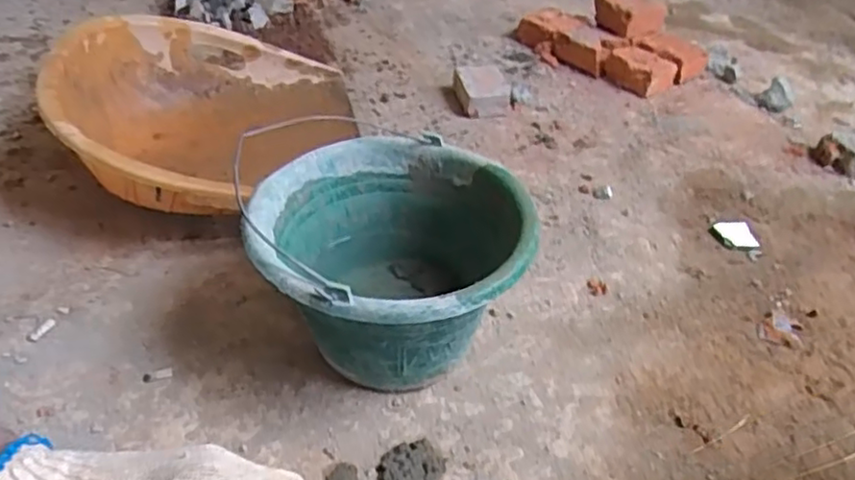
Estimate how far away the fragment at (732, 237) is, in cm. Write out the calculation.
Endpoints: (712, 225), (759, 247)
Real size ≈ 7.2 cm
Size in the image = √((759 - 712)² + (247 - 225)²) = 52 px
Focal length ≈ 670 px
Depth = focal length × real size / size in the image = 670 × 7.2 / 52 = 92.8 cm
